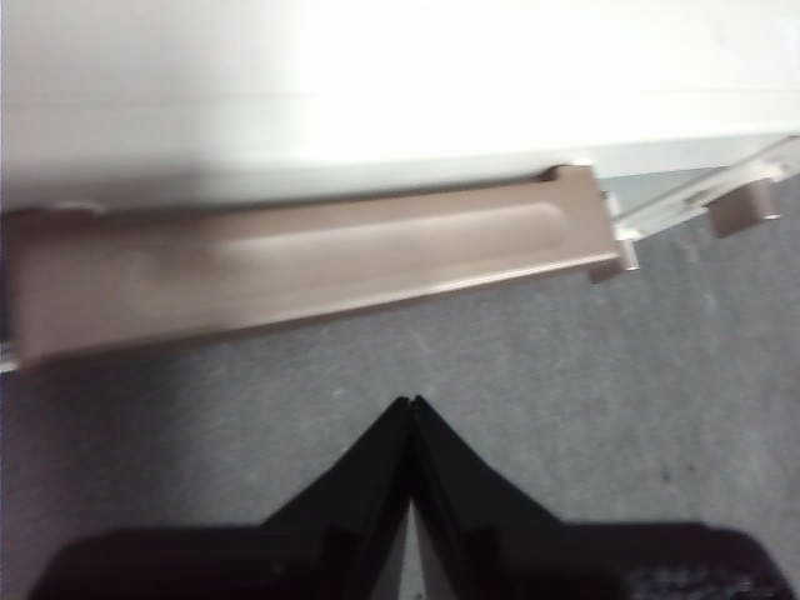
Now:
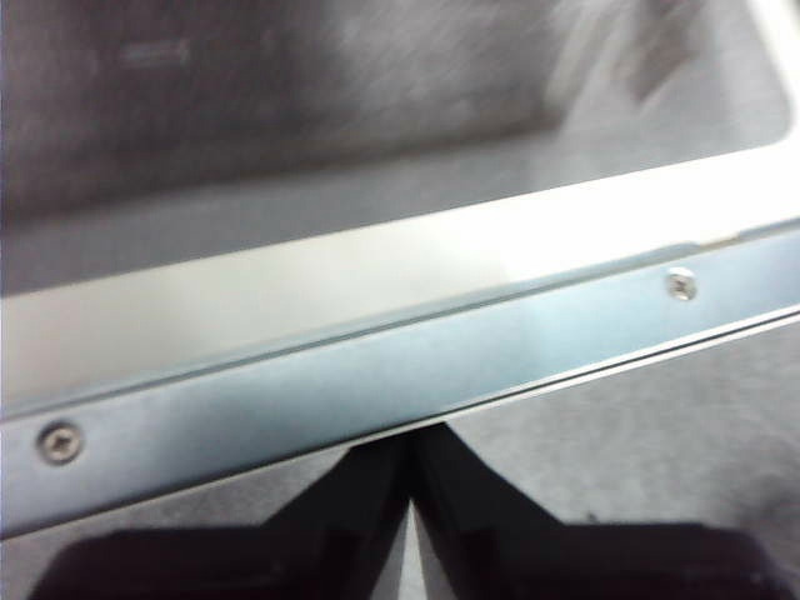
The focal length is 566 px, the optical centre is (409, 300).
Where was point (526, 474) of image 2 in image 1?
out of view
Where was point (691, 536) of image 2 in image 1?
on the gripper
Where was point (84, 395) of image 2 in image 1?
out of view
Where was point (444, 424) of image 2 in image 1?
on the gripper
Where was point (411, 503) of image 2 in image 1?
on the gripper
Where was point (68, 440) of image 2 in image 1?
out of view
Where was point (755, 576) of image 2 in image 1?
on the gripper
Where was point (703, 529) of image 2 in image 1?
on the gripper
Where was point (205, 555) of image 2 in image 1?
on the gripper
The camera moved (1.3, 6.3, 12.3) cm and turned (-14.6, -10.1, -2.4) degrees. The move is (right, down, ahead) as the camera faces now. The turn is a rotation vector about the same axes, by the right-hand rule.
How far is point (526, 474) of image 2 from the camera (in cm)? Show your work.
Same point in image 1: out of view, so can't triangulate
Depth by eye ≈ 19.9 cm
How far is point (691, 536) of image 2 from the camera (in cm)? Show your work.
Same point in image 1: it moves with the camera, so can't triangulate
Depth by eye ≈ 5.6 cm
